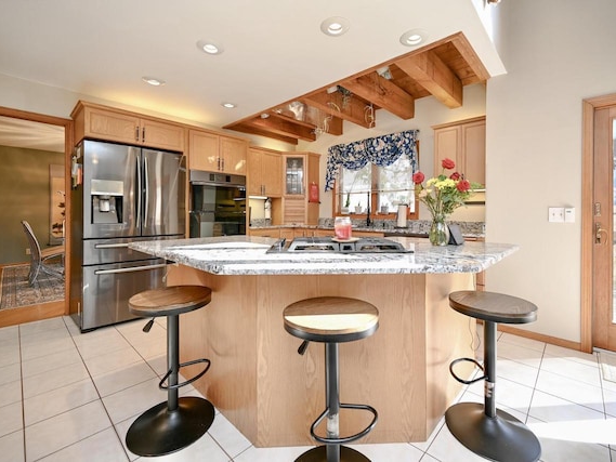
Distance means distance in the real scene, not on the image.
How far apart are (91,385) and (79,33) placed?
2496 millimetres

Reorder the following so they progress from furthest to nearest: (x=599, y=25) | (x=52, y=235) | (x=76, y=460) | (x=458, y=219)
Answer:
(x=52, y=235) > (x=458, y=219) > (x=599, y=25) > (x=76, y=460)

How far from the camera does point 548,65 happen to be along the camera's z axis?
7.95 feet

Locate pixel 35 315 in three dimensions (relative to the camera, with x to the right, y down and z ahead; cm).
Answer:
(-303, 94, 341)

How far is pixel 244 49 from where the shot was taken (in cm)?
232

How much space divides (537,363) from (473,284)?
0.90 m

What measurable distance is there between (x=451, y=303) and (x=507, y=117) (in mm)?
2252

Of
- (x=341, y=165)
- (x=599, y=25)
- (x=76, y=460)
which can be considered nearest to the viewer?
(x=76, y=460)

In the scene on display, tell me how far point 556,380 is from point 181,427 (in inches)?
93.5

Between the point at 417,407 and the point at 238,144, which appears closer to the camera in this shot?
the point at 417,407

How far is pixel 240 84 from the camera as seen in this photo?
2.97 meters

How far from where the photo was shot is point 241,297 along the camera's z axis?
4.81 ft

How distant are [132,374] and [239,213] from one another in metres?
2.45

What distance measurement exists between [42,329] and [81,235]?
102 centimetres

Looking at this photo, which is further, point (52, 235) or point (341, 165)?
point (52, 235)

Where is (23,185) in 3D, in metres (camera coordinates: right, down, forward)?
(-5.93, -0.95, 6.41)

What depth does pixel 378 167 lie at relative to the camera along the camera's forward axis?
452 cm

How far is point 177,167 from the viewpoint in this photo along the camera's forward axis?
3506mm

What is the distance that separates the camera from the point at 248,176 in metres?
4.51

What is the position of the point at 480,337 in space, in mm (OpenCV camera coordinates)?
(1568, 962, 2537)

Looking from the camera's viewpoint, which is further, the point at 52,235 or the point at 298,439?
the point at 52,235

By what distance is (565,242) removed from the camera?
2364mm

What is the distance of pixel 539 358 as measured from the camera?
86.1 inches
